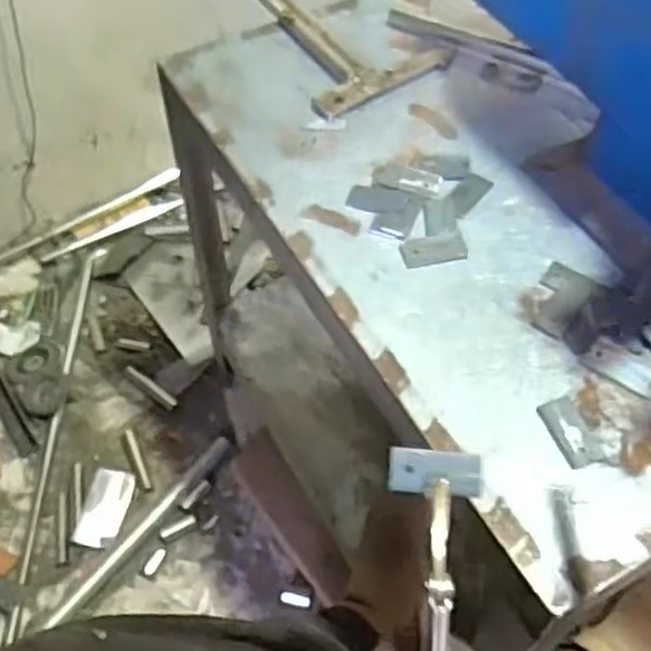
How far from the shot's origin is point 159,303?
3.967ft

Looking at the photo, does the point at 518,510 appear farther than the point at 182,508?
No

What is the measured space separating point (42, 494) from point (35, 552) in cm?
8.0

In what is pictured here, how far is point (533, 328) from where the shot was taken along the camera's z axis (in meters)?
0.562

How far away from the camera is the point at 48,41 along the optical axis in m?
1.070

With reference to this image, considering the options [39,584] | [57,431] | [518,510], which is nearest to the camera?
[518,510]

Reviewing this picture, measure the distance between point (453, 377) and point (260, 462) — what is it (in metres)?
0.568

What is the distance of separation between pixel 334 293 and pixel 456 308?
9.0cm

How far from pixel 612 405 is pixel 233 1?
87.9cm

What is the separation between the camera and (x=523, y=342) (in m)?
0.555

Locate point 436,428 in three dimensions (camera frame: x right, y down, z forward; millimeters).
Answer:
(73, 68, 519)

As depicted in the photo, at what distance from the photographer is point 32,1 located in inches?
40.18

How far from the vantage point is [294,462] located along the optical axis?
93.8cm

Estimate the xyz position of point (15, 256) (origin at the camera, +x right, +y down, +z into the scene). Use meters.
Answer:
(-0.510, -0.114, 1.281)

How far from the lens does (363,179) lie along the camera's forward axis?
0.651 metres

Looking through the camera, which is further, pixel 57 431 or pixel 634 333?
pixel 57 431

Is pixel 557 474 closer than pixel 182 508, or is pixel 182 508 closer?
pixel 557 474

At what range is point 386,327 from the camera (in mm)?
568

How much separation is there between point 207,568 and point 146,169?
0.686 m

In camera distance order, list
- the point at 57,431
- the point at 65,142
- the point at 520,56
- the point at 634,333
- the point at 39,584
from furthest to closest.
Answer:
the point at 65,142 → the point at 57,431 → the point at 39,584 → the point at 520,56 → the point at 634,333

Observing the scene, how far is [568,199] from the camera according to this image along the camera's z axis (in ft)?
2.085

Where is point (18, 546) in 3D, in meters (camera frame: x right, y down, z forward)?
(-0.391, 0.282, 0.991)

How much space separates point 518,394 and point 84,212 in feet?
3.255
